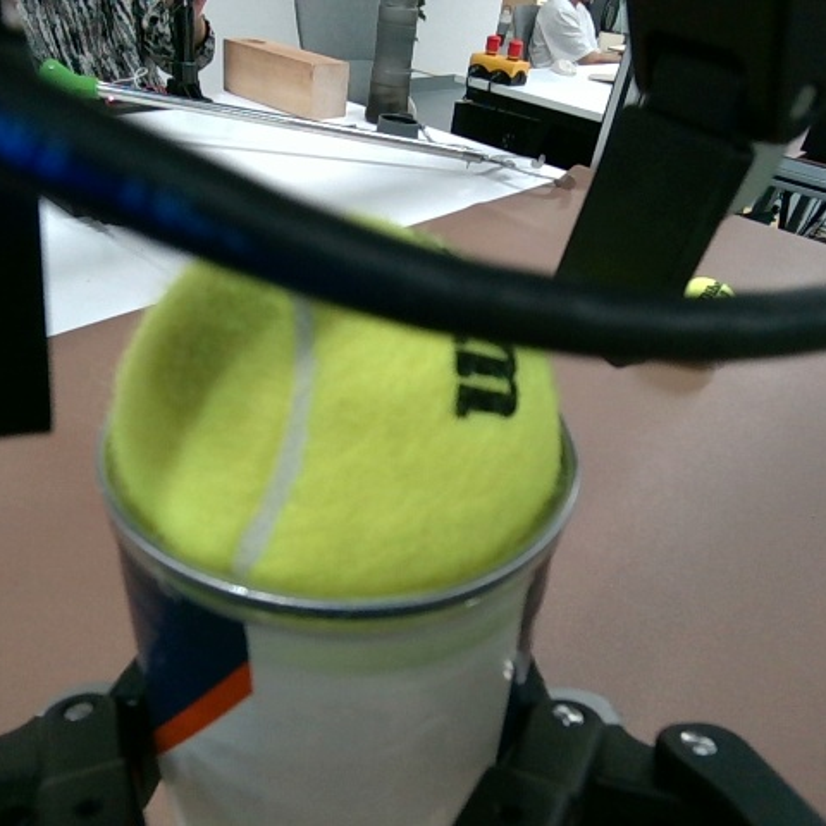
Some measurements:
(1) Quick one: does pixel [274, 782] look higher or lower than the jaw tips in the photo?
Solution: lower
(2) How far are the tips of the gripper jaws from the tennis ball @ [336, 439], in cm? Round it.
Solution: 10
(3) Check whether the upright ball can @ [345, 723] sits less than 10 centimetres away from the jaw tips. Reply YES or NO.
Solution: YES
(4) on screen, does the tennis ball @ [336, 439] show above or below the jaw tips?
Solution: above
